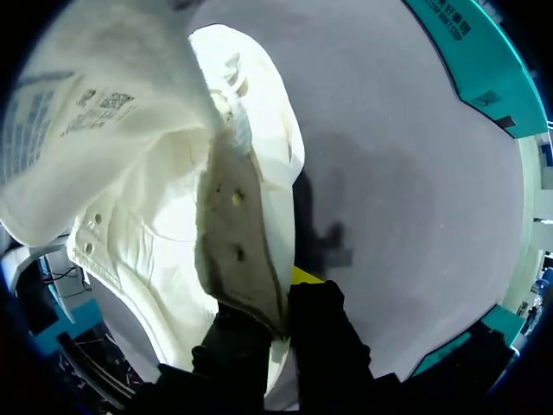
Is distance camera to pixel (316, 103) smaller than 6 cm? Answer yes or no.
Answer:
no
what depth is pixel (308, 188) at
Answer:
14.8 cm
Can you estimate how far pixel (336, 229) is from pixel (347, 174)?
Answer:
4.7 cm
